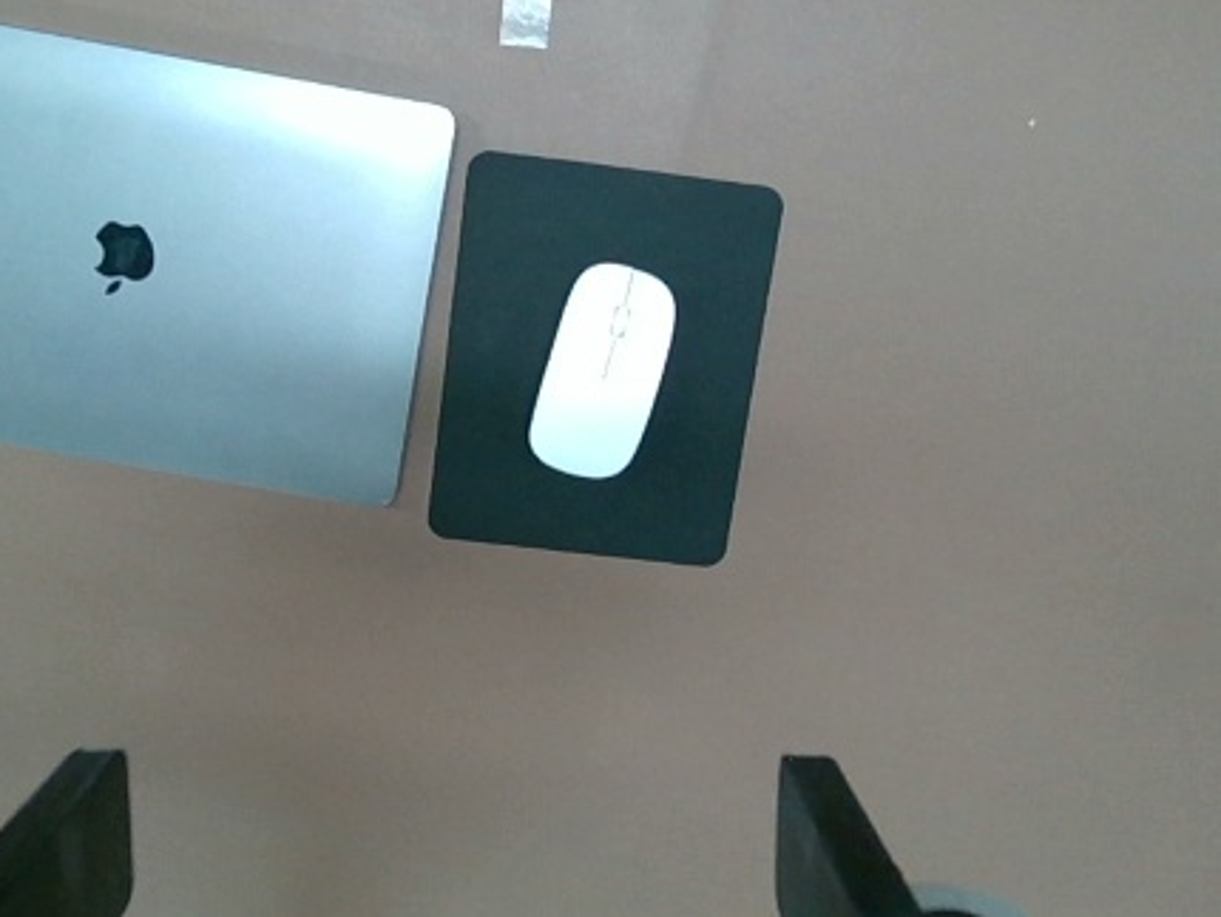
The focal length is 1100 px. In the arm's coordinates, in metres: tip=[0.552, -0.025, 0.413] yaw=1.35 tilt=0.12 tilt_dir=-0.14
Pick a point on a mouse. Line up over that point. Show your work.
Mouse: at (594, 401)
Going straight down, the gripper lands at: (497, 315)
Offset right in the picture ≈ 0.051 m
Offset up in the picture ≈ -0.047 m
Picture right, in the arm's axes = (cos(yaw), sin(yaw)) = (cos(1.35), sin(1.35)) = (0.219, 0.976)
Picture up, in the arm's axes = (-sin(yaw), cos(yaw)) = (-0.976, 0.219)
Move = offset right · picture right + offset up · picture up = 0.051 · (0.219, 0.976) + (-0.047) · (-0.976, 0.219) = (0.057, 0.039) m
Goal = tip + move = (0.552, -0.025) + (0.057, 0.039) = (0.609, 0.014) m
Length of the move = √(0.057² + 0.039²) = 0.069 m
Lined up to begin with (within 0.02 m)? 0.069 ≥ 0.02, so no
